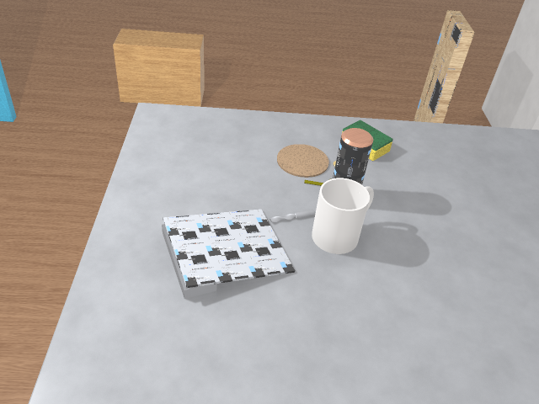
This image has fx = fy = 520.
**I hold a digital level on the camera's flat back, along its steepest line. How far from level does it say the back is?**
48°

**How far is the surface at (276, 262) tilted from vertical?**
81°

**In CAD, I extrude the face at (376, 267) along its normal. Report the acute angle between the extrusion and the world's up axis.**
0°

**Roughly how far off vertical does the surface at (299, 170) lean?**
89°

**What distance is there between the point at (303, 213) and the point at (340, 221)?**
11.1 centimeters

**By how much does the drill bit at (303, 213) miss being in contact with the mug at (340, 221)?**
1.8 centimeters

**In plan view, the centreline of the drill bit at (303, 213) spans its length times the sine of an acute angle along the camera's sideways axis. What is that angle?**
67°

